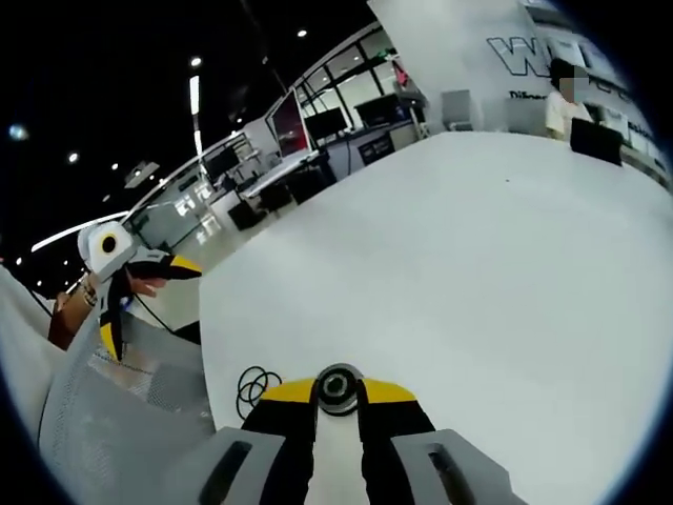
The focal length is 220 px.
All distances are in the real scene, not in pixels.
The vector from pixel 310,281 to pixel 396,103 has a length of 237.6 centimetres.
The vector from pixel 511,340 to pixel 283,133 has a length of 90.3 centimetres.
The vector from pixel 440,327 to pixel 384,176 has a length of 47.3 centimetres.
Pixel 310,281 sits 30.3 centimetres from the camera.
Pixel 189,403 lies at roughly 19.7 centimetres from the camera.
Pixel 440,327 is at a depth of 17.6 centimetres.
